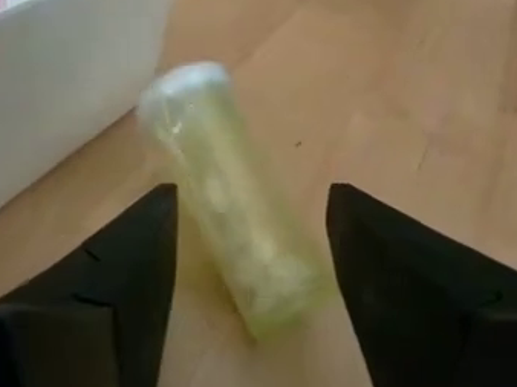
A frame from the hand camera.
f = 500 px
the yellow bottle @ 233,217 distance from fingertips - 0.7 centimetres.
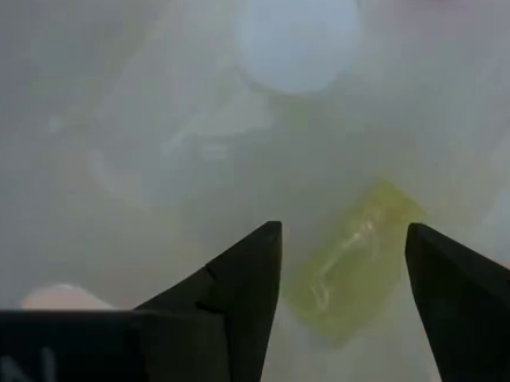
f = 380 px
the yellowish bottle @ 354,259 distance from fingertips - 4.4 centimetres.
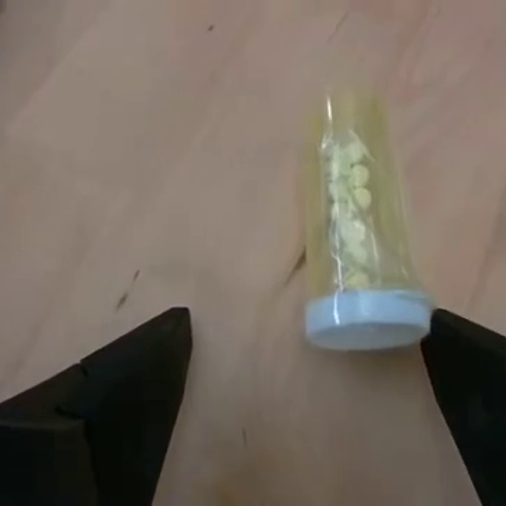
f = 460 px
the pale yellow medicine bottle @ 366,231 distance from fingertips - 3.0 centimetres.
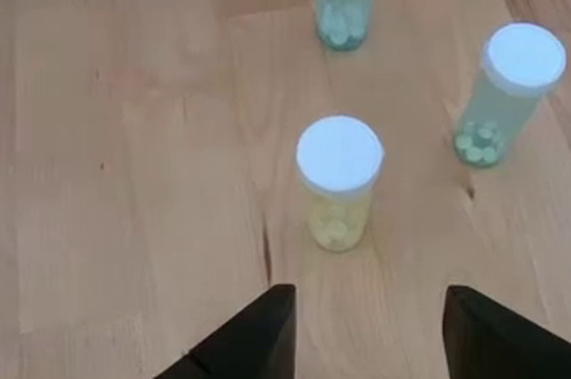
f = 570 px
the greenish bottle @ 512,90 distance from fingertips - 12.2 centimetres.
